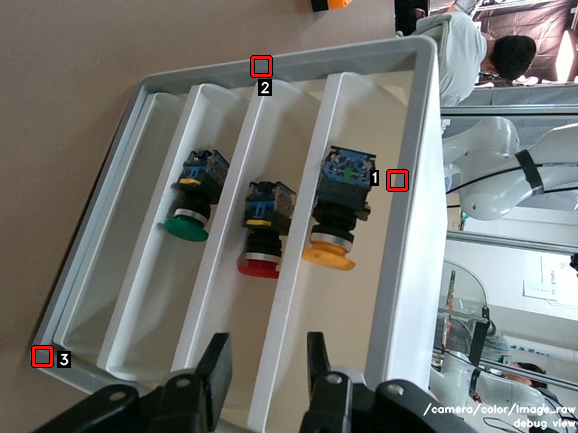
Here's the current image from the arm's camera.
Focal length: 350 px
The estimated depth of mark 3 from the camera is 11.1 inches.
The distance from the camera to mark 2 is 11.1 inches.
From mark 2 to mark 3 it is 11.6 inches.
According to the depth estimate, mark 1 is 8.1 inches from the camera.
